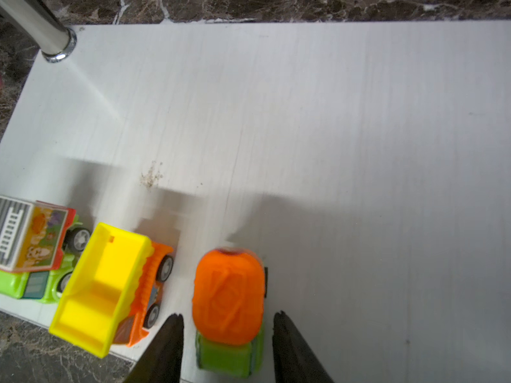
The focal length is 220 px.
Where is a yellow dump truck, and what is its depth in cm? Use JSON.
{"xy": [106, 284], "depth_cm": 9.2}
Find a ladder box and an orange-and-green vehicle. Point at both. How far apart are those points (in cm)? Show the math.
Ladder box: at (19, 240), depth ≈ 9.5 cm
Orange-and-green vehicle: at (228, 294), depth ≈ 7.3 cm
Difference across the image ≈ 9.2 cm
Depth difference = 9.5 - 7.3 = 2.2 cm
Total distance = sqrt(difference across the image^2 + depth difference^2) = sqrt(9.2^2 + 2.2^2) = 9.5 cm
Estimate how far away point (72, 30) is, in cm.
17.4
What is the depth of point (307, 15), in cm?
21.7
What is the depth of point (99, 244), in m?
0.096
